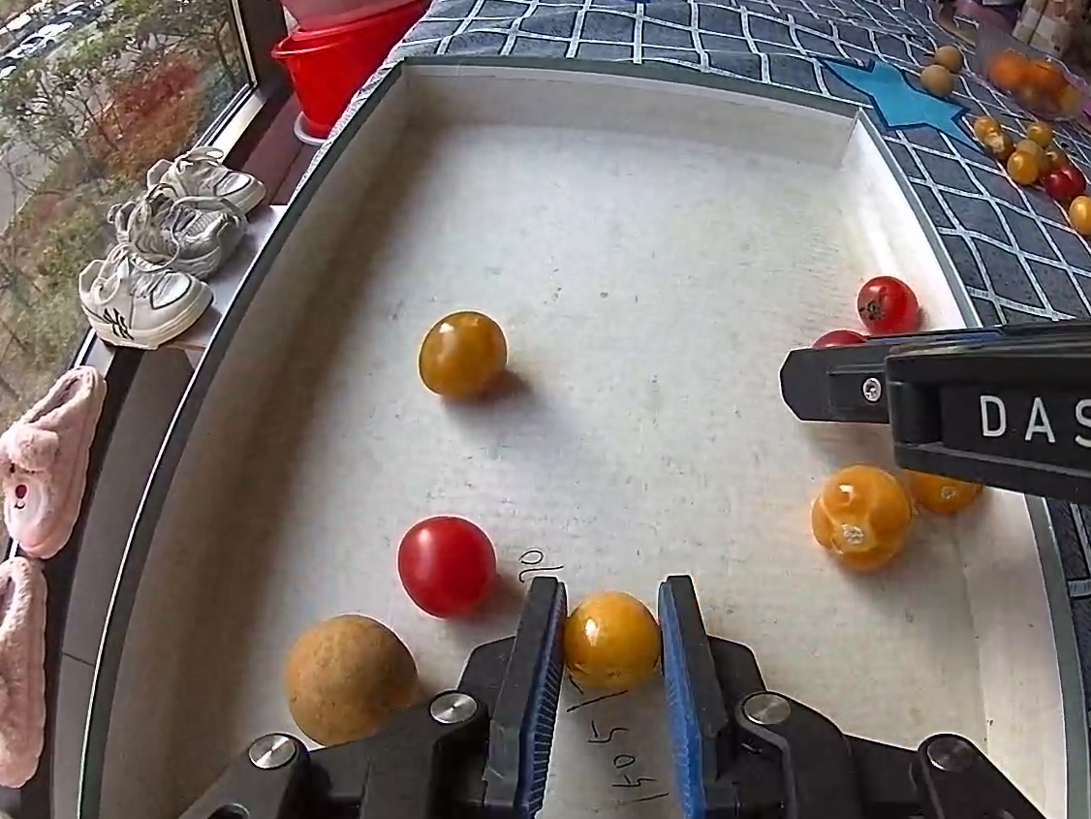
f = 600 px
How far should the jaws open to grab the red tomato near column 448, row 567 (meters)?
Roughly 0.020 meters.
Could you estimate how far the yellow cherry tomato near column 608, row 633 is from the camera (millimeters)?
Close to 109 millimeters.
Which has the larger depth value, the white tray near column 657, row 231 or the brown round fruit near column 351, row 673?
That would be the white tray.
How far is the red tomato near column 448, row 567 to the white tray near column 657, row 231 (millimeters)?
Estimated: 143 millimeters.
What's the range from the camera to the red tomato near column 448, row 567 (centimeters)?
That's 11.4 centimeters.
